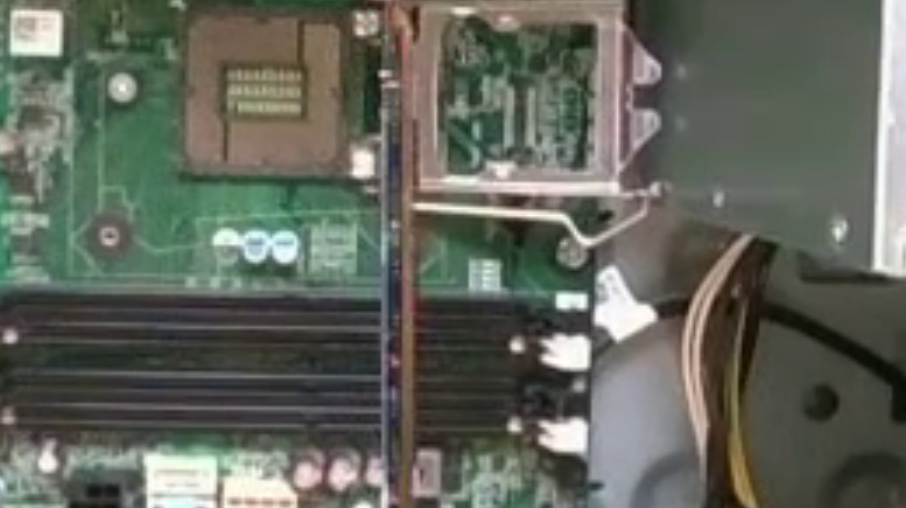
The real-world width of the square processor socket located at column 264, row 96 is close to 4.0 cm.
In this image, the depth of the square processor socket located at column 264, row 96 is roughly 35.3 cm.
